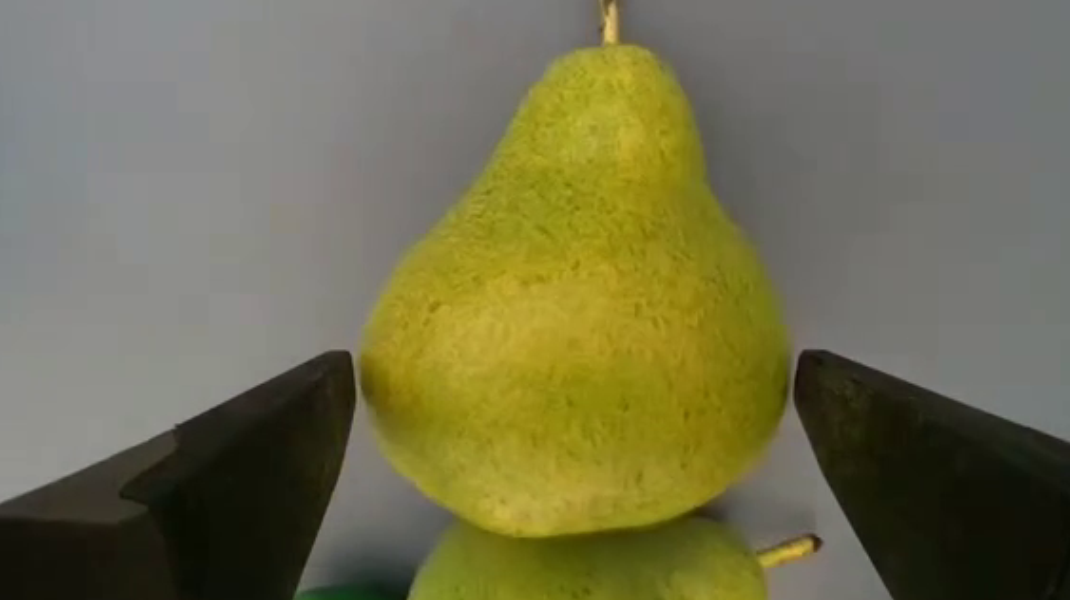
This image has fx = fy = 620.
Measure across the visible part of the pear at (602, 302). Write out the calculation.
Actual size ≈ 6.7 cm
Edge pixels: (461, 197), (774, 430)
Size in the image = √((774 − 461)² + (430 − 197)²) = 390 px
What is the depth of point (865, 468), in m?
0.088
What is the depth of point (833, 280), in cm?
15.1
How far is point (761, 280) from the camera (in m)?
0.107
